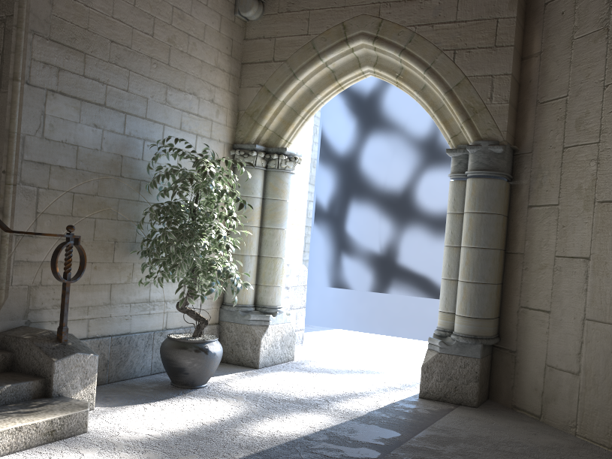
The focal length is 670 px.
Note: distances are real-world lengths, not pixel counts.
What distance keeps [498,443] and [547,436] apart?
0.42 meters

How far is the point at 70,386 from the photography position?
3.42m

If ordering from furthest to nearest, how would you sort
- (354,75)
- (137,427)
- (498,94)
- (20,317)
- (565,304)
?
(354,75) > (498,94) > (565,304) > (20,317) > (137,427)

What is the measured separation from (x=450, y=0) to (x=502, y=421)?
9.22 feet

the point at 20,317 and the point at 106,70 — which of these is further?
the point at 106,70

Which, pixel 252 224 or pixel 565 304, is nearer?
pixel 565 304

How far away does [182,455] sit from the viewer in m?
2.93

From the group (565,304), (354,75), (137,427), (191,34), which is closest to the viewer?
(137,427)

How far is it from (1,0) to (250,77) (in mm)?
2063

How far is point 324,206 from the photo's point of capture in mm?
7032

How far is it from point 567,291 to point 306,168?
308 centimetres

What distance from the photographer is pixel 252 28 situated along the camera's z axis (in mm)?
5335

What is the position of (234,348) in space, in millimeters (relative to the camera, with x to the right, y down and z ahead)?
(-559, 931, 5197)

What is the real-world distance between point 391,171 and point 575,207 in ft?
9.44

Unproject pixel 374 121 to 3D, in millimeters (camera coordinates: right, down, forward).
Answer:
(699, -1102, 6829)

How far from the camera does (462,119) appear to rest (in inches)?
177

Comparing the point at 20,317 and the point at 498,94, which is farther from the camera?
the point at 498,94

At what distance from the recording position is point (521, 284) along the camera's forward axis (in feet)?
14.4

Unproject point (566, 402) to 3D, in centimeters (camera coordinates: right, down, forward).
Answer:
(155, 102, 388)

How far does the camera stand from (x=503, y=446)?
136 inches

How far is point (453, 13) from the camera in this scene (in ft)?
15.0

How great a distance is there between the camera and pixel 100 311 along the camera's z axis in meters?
4.15

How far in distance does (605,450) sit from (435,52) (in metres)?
2.75
